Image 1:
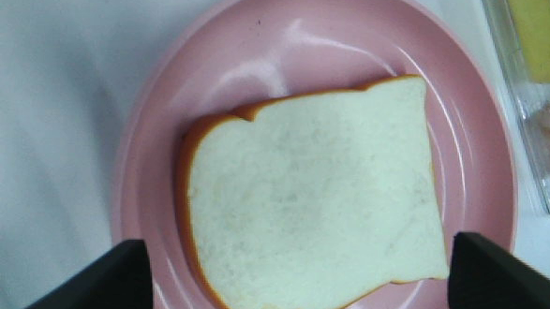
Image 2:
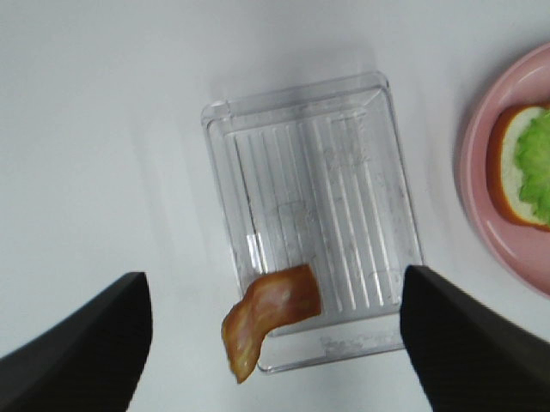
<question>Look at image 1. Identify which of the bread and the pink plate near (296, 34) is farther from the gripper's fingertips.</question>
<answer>The pink plate</answer>
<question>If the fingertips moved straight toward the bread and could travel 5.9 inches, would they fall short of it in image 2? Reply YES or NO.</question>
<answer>YES</answer>
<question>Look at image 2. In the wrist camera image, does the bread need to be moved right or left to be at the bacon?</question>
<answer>Left</answer>
